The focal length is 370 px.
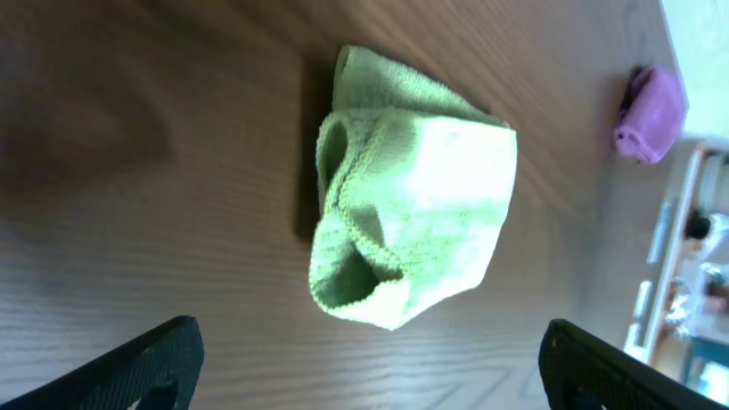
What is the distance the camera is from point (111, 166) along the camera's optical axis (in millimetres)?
128

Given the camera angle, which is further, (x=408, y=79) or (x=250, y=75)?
(x=408, y=79)

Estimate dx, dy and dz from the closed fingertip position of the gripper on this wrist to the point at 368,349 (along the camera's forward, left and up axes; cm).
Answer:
(14.2, -0.2, -5.9)

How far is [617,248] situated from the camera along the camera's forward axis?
2.056 feet

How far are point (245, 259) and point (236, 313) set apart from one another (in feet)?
0.086

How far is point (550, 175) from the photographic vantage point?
382 mm

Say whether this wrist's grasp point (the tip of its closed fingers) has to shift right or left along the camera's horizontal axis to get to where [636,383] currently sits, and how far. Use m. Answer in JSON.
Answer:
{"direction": "right", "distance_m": 0.047}

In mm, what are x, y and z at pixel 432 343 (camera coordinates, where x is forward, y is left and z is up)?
(287, -51, -107)

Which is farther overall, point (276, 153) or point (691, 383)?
point (691, 383)

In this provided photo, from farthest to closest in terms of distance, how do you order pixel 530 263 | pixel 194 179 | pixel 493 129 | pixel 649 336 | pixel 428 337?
pixel 649 336, pixel 530 263, pixel 428 337, pixel 493 129, pixel 194 179

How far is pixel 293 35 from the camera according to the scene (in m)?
0.165

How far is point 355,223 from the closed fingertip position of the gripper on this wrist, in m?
0.070

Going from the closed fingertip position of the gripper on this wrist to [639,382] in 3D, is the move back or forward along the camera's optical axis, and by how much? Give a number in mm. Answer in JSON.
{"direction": "back", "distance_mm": 33}

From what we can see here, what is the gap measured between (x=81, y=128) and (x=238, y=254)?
7.5 cm

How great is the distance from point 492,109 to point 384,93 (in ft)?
0.460

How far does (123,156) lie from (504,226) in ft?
0.965

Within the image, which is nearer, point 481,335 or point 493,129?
point 493,129

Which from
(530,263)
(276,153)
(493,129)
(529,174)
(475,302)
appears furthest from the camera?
(530,263)

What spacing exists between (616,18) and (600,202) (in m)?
0.234

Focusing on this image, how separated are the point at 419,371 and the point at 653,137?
0.460 metres

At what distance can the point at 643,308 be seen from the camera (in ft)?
3.433

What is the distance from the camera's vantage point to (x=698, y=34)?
24.67 inches

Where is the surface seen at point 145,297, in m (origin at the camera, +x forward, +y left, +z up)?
(0.143, 0.087, -0.036)

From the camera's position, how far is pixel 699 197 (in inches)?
44.08

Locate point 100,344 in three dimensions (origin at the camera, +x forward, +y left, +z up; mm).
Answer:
(136, 99, -52)

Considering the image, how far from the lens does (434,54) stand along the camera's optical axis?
23.0 cm

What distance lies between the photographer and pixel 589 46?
1.289 feet
